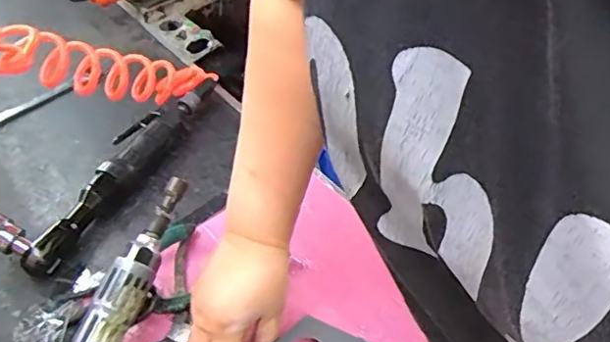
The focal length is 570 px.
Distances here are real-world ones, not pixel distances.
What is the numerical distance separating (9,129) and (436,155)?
2.364 ft

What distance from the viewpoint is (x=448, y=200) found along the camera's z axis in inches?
7.87

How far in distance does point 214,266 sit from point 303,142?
0.126m

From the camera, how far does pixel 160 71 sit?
0.746 m

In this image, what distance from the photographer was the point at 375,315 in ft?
1.745

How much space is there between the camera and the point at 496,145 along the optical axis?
0.166m

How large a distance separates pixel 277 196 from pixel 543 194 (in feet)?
1.079

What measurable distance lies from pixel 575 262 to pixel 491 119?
4.7 centimetres

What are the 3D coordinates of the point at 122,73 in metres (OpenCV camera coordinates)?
(-0.217, -0.115, 0.695)

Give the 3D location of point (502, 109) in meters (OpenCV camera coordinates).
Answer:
(0.056, -0.018, 0.159)

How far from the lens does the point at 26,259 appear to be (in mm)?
580

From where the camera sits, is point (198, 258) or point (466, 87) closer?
point (466, 87)

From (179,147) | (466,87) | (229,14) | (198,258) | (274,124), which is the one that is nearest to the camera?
(466,87)

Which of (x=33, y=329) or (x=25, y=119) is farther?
(x=25, y=119)

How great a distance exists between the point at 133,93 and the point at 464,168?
0.608m

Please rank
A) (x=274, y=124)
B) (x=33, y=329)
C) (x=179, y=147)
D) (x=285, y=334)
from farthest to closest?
(x=179, y=147)
(x=33, y=329)
(x=285, y=334)
(x=274, y=124)

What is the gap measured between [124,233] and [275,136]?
27.2 cm

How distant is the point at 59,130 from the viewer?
75.7cm

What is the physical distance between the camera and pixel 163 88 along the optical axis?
2.458 feet

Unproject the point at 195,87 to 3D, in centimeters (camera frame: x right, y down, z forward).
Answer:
(-14.6, -11.2, 77.8)

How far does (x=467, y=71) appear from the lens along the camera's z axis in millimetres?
170

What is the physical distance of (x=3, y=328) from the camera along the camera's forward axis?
1.834 ft
